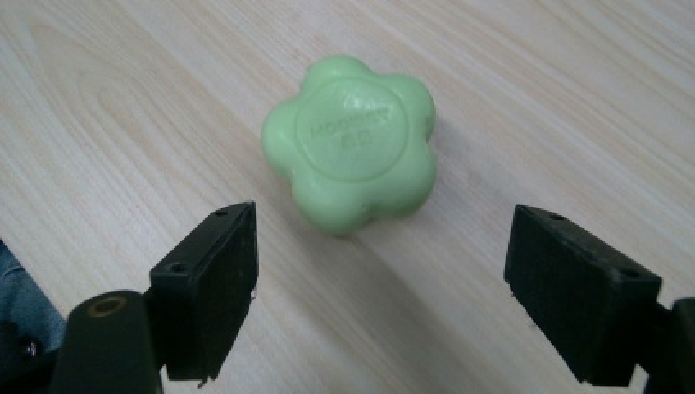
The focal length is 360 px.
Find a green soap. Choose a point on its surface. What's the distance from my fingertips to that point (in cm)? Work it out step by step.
Where the fingertips would meet: pixel (375, 217), depth ~ 11.2 cm
Green soap: pixel (346, 133), depth ~ 12.1 cm
Forward = object depth - fingertip depth = 12.1 - 11.2 = 0.9 cm
Right of the fingertips ~ -0.9 cm
Down from the fingertips ~ -2.8 cm
Total distance = sqrt(forward**2 + right**2 + down**2) = sqrt(0.9**2 + (-0.9)**2 + (-2.8)**2) = 3.1 cm
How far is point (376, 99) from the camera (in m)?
0.124
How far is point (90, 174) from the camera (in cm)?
15.7
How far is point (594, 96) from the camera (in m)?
0.162
